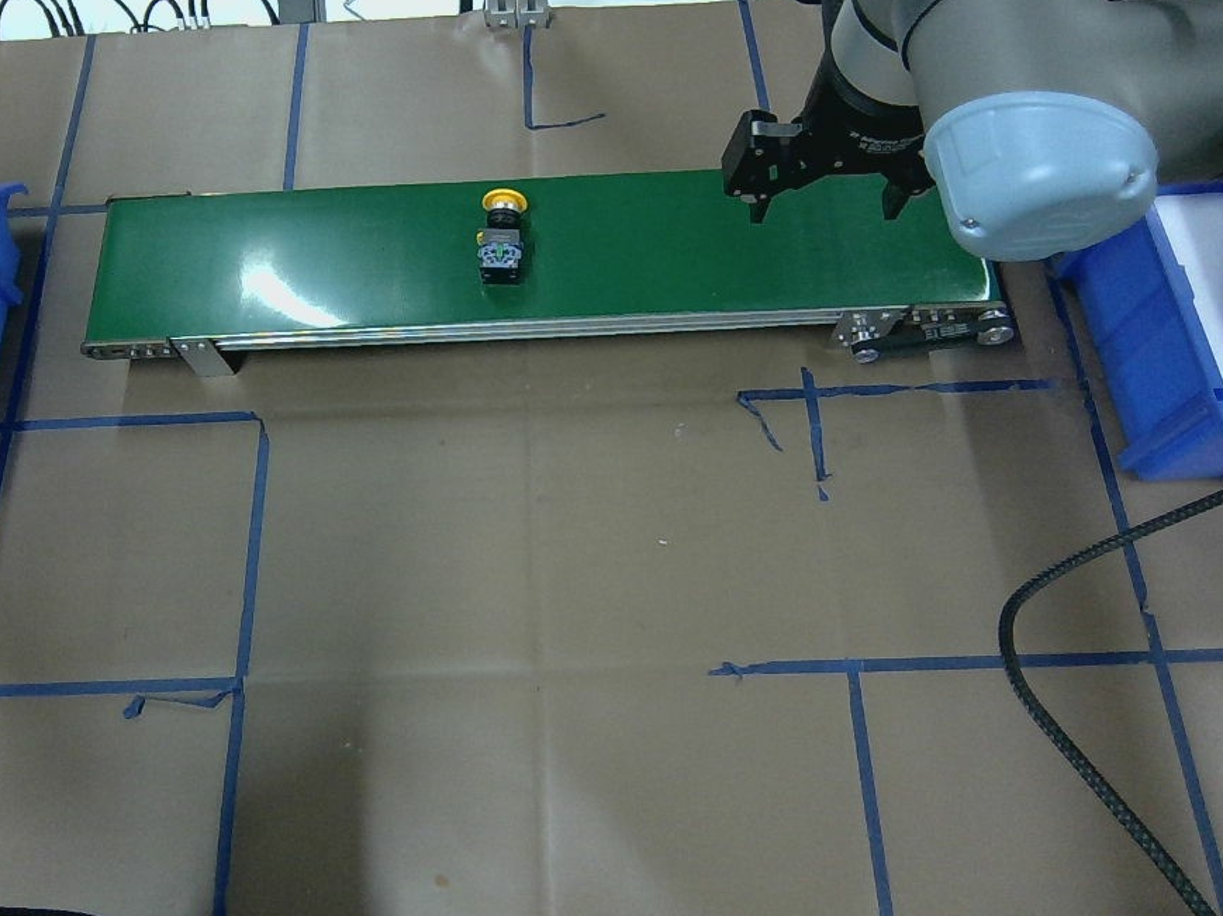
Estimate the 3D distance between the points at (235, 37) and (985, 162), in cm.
92.9
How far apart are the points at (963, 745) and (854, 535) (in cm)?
17.8
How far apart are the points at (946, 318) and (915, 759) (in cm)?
36.1
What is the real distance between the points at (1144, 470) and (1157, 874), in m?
0.312
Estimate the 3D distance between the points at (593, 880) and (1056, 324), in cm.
62.9
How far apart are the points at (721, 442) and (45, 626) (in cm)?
59.8
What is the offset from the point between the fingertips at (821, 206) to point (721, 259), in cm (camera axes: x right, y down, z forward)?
-3.4, 0.9, 17.2
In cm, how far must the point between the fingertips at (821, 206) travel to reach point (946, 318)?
22.2
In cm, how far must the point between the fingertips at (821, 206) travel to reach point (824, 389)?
23.2
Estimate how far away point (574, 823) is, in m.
0.741
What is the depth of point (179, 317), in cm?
86.3
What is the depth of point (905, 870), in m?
0.715
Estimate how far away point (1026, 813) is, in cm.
72.5
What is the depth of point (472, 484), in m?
0.860
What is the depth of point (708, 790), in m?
0.744
